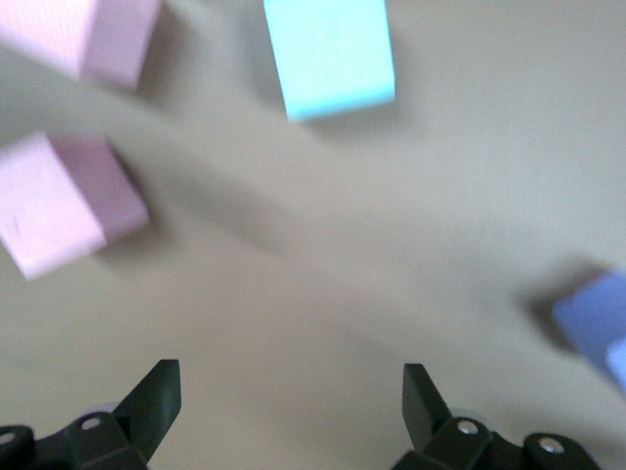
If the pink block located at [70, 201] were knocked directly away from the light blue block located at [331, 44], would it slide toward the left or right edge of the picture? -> Left
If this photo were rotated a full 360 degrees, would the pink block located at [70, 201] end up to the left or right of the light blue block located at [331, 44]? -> Left
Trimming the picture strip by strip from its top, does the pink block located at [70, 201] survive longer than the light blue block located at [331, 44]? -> Yes
